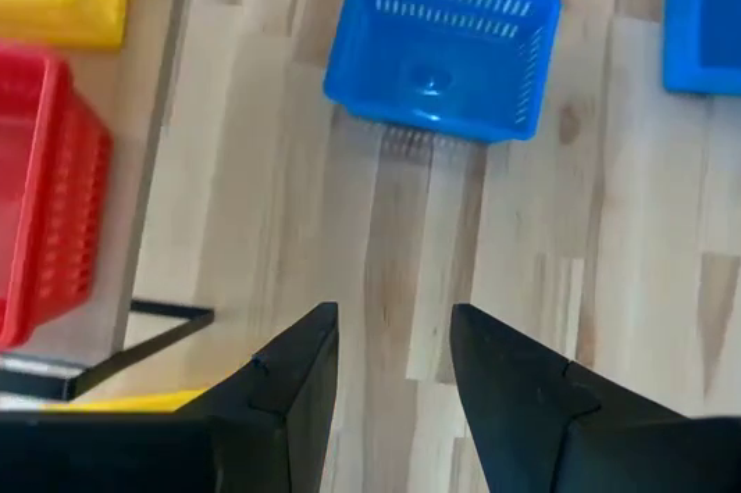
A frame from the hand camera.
Question: Suppose a robot drags the red basket at (x=11, y=134) a little to the left. Relative to the image, is that away from the centre or toward the centre?
Answer: away from the centre

Question: Pulling the yellow basket at (x=75, y=20) toward the side edge of the photo it's closest to: right or left?
Answer: left

Question: To group a napkin with the yellow basket at (x=75, y=20), which side of the photo, right or left, should it be placed on?
Answer: left

